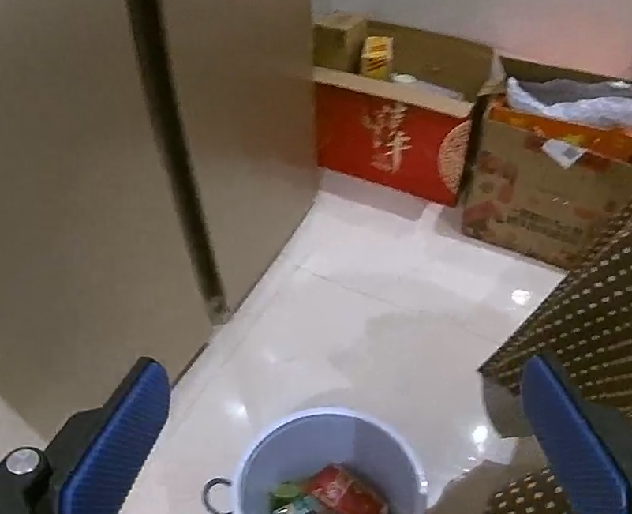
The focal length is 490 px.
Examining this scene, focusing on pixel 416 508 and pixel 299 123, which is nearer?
pixel 416 508

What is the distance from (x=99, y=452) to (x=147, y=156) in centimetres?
65.6

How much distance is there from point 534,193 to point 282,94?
611 mm

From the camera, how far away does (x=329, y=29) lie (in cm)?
114.1

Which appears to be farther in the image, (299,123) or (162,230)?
(299,123)

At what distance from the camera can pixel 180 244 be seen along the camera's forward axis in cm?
82.6

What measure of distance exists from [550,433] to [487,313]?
1042 millimetres

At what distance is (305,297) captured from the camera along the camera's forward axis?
1122 mm

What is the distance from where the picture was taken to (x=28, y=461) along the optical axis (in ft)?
0.236

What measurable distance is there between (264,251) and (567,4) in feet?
3.157

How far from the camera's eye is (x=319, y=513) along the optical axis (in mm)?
695

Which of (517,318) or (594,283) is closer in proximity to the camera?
(594,283)

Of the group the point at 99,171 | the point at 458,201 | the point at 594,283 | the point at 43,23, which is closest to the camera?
the point at 594,283

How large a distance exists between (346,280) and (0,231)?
2.638 feet

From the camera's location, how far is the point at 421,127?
1184 mm

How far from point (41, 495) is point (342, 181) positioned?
53.59 inches

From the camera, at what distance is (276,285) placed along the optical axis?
1144mm

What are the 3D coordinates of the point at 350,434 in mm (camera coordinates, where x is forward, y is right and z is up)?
(660, 47, -252)

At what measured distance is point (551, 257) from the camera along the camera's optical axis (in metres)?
1.132

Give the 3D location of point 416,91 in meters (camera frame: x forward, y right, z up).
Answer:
(1.125, 0.242, 0.403)

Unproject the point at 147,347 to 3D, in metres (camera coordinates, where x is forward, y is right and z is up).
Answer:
(0.833, -0.302, -0.164)

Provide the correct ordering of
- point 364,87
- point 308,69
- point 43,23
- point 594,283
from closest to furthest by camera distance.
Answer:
point 594,283 → point 43,23 → point 308,69 → point 364,87

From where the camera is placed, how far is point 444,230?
1253 millimetres
